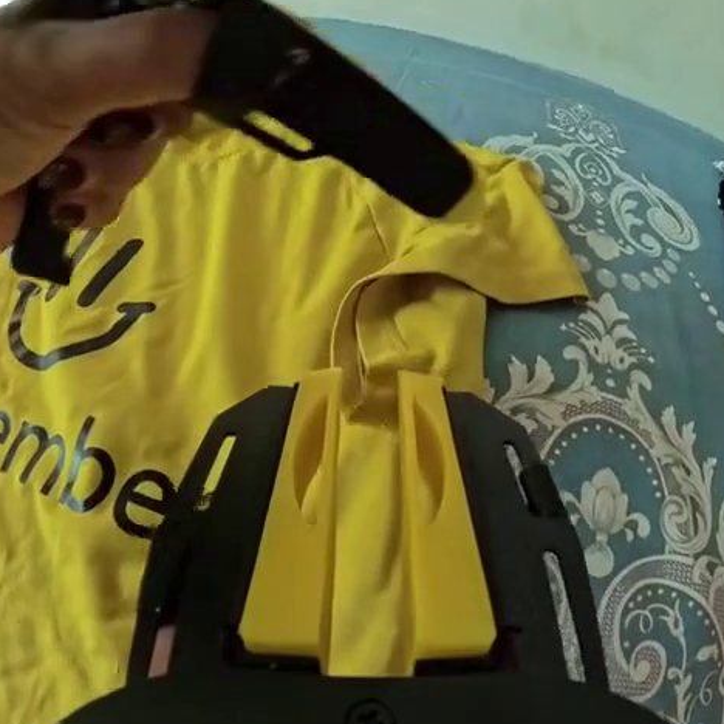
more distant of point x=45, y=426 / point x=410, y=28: point x=410, y=28
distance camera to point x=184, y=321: 32.3 centimeters
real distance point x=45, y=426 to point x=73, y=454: 4.0 centimeters
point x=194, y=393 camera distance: 28.8 centimeters
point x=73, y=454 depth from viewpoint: 25.6 centimeters
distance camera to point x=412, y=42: 65.8 centimeters
